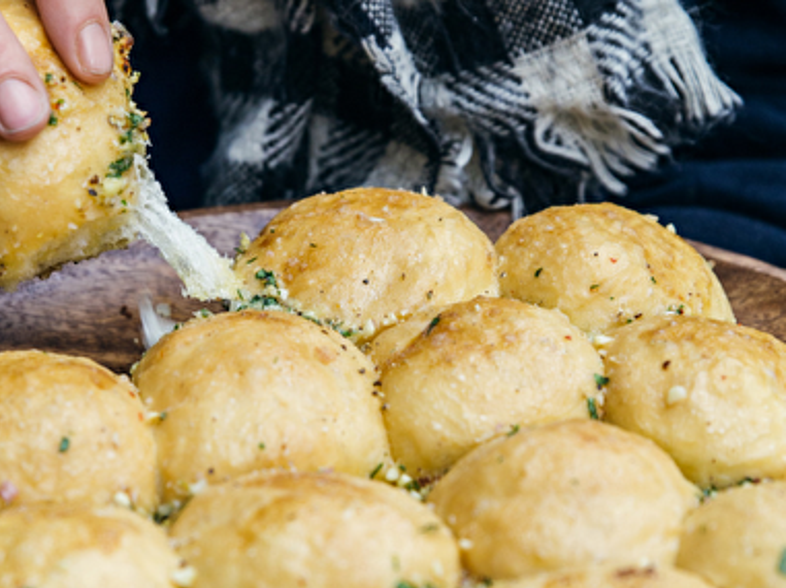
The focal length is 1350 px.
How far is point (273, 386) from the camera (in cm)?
34.3
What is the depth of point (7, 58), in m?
0.354
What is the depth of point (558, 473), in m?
0.313
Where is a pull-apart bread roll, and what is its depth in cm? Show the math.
Location: (308, 547)
Edges: (176, 547), (454, 545)
Span in pixels = sqrt((454 - 176)**2 + (547 - 545)**2) = 278 px
True span ~ 6.2 cm
Distance = focal length * true span / span in pixels = 1350 * 6.2 / 278 = 30.1 cm
